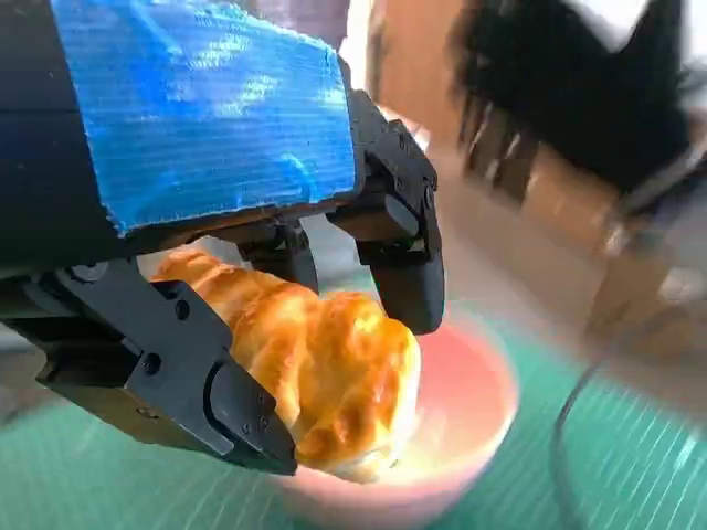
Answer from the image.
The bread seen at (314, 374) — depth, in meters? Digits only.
0.120

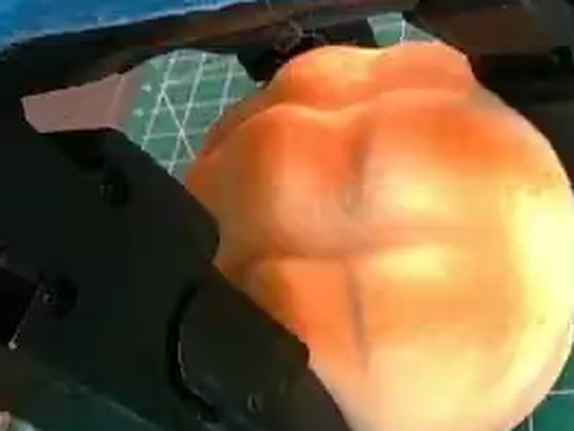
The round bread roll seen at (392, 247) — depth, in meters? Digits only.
0.093

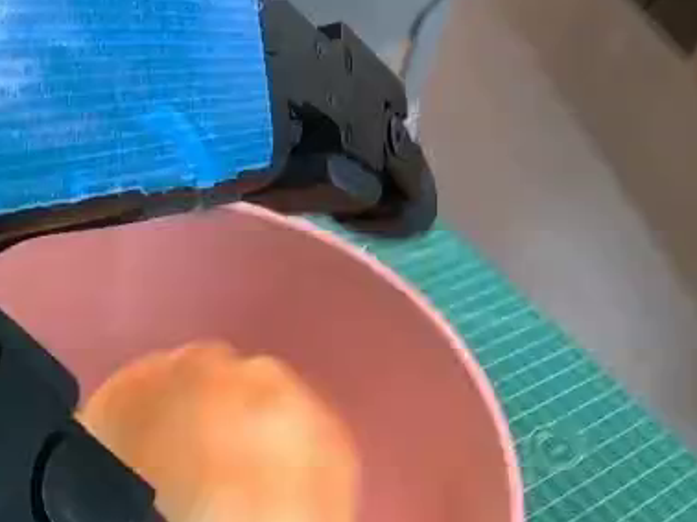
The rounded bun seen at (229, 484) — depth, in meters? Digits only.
0.171

